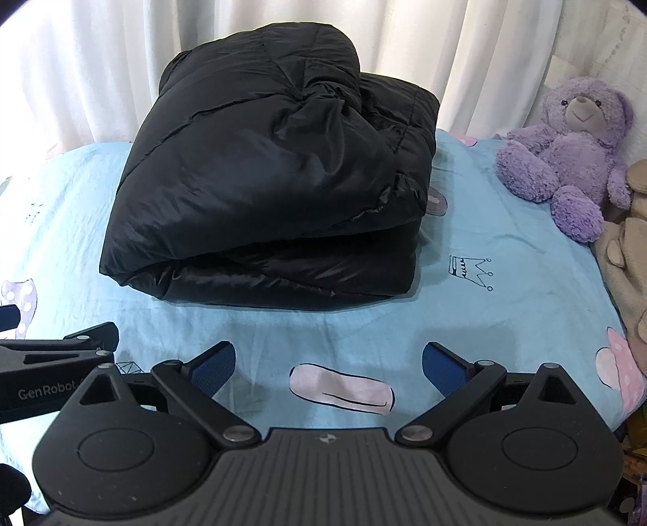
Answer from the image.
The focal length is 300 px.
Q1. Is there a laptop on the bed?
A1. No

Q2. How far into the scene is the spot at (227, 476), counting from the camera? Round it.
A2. Around 4 cm.

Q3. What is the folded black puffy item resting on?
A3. The light blue sheet

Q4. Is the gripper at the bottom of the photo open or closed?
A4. Open

